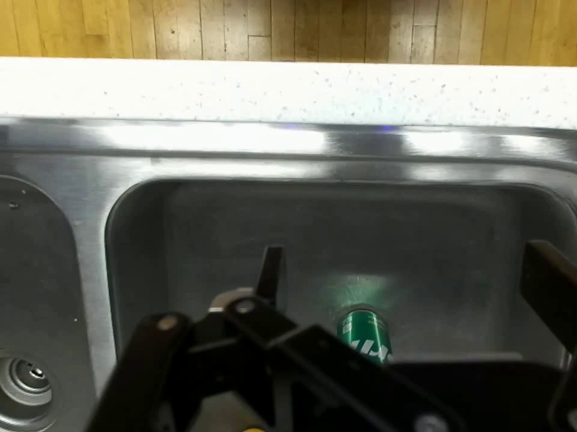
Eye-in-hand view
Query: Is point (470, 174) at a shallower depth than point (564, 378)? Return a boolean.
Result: False
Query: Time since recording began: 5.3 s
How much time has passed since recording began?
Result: 5.3 seconds
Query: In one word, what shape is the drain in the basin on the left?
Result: Round
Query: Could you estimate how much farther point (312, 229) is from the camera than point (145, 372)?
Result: It's 34.2 cm deeper.
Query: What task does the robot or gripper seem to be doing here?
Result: It seems to be handling items in a kitchen sink.
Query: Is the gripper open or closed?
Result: Open
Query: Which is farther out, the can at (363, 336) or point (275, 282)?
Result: It's the can at (363, 336).
